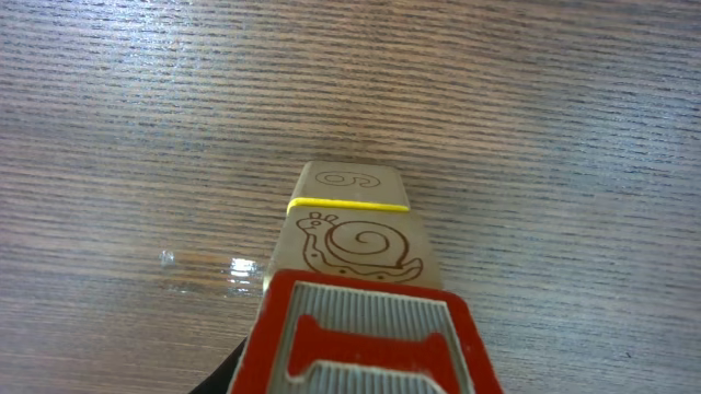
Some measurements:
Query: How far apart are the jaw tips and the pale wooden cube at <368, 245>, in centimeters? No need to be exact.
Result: approx 3 cm
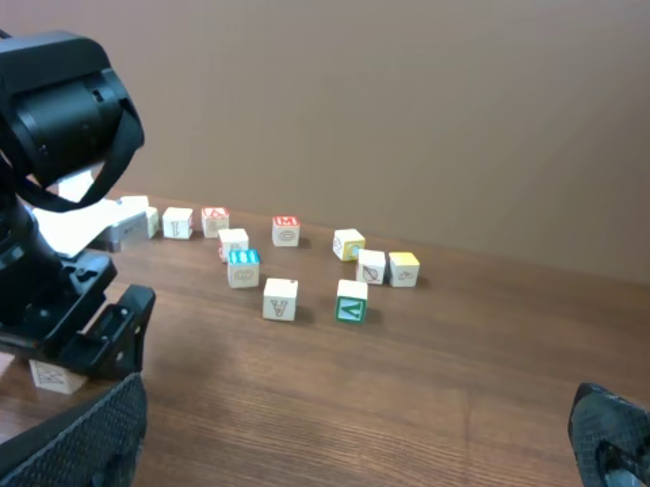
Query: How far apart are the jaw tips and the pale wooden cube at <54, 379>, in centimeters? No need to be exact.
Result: approx 31 cm
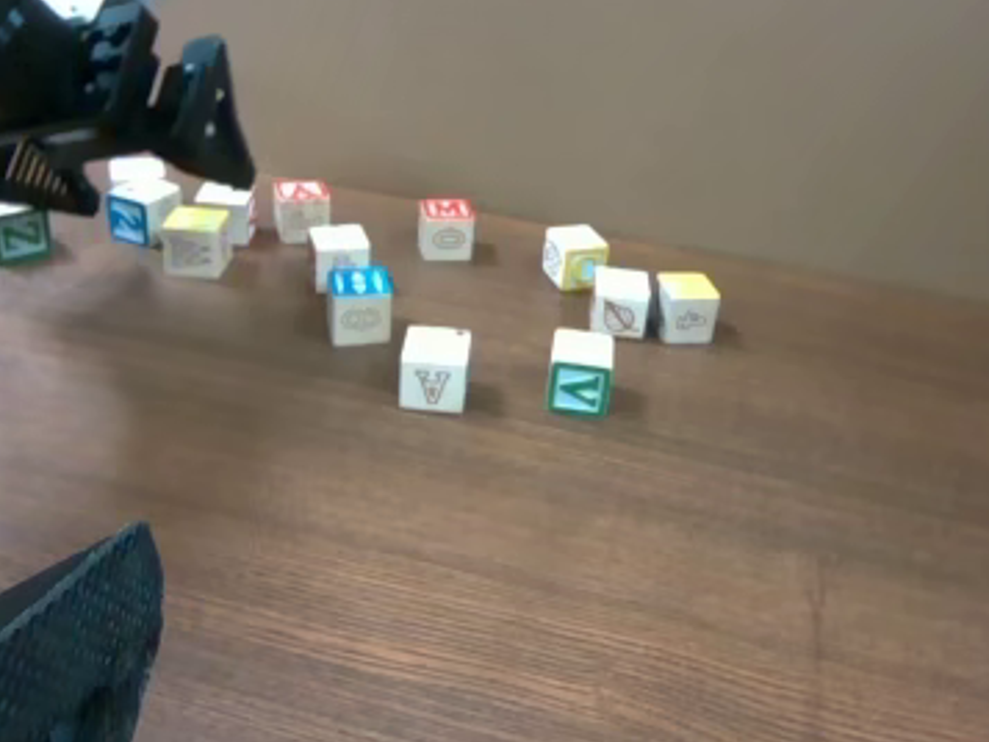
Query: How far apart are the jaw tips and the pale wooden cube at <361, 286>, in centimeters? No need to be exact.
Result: approx 39 cm
